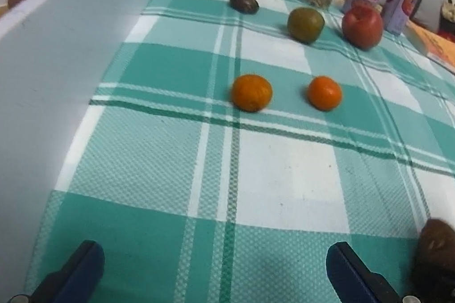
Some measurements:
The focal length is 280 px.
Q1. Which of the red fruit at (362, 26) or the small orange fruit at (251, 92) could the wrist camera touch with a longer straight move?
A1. the red fruit

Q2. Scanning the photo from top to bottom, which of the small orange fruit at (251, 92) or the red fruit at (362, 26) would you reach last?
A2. the small orange fruit

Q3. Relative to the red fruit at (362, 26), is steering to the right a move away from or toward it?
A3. toward

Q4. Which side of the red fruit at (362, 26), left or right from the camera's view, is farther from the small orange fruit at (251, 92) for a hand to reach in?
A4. right

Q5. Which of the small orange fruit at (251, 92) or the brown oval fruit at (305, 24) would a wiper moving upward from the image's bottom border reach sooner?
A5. the small orange fruit

